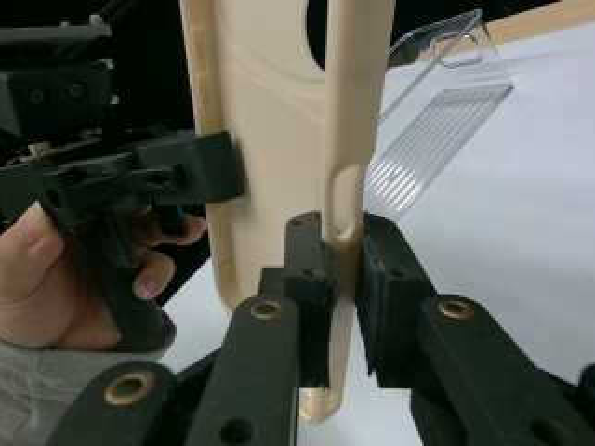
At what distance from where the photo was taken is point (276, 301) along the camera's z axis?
0.237 feet

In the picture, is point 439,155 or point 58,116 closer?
point 58,116

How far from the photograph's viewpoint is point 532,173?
264mm

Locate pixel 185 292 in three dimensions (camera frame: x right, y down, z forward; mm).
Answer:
(-139, 86, 501)

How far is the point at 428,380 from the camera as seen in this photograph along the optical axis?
0.233 feet

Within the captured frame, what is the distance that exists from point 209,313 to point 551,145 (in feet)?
1.11

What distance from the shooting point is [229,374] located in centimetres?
5.5

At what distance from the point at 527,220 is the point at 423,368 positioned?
0.21m

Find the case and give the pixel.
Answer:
(279,103)

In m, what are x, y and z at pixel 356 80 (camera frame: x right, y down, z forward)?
(0.009, -0.023, 0.064)

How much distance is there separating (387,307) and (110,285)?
187 mm

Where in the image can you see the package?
(436,121)

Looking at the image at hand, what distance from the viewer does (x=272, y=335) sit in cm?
6.4

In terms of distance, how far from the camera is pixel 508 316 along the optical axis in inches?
8.19

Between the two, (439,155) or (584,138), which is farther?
(439,155)

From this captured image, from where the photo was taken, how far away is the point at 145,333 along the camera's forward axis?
0.23 m

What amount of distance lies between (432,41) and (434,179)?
153 millimetres

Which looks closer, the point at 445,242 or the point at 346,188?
the point at 346,188

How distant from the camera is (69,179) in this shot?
172mm
